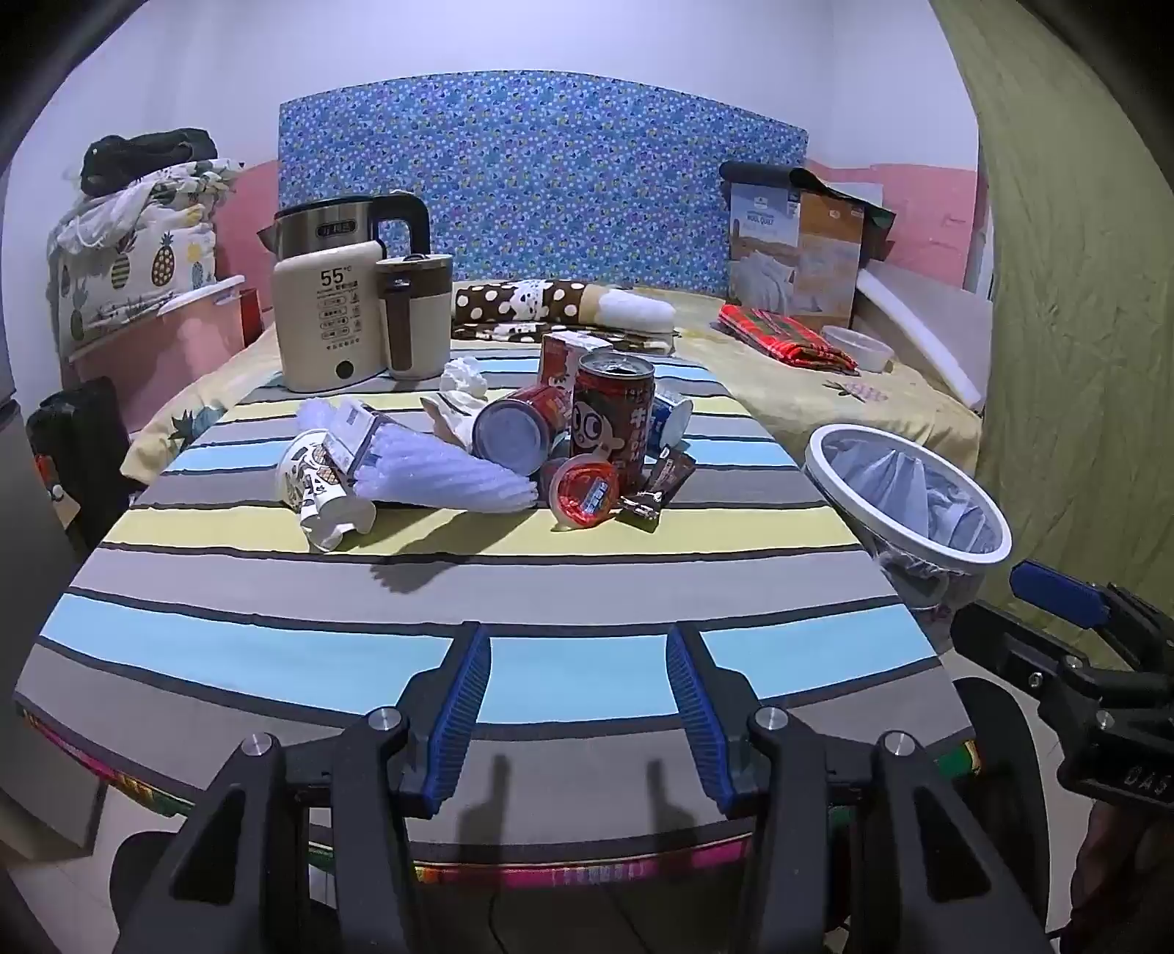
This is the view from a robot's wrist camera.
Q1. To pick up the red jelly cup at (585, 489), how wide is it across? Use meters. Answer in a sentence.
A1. The real-world width of the red jelly cup at (585, 489) is close to 0.044 meters.

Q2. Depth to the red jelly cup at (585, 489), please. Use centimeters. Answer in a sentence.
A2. The red jelly cup at (585, 489) sits 27.0 centimeters from the camera.

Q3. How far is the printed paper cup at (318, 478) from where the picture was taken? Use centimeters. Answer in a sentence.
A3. The range from the camera to the printed paper cup at (318, 478) is 23.3 centimeters.

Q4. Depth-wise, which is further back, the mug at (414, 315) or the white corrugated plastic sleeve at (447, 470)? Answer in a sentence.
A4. In this photo, of the mug at (414, 315) and the white corrugated plastic sleeve at (447, 470), the more distant one is the mug.

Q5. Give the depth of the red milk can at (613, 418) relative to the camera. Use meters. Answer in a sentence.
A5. The red milk can at (613, 418) lies at roughly 0.266 meters from the camera.

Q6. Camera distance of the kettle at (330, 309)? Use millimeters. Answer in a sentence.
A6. The kettle at (330, 309) is at a depth of 390 millimeters.

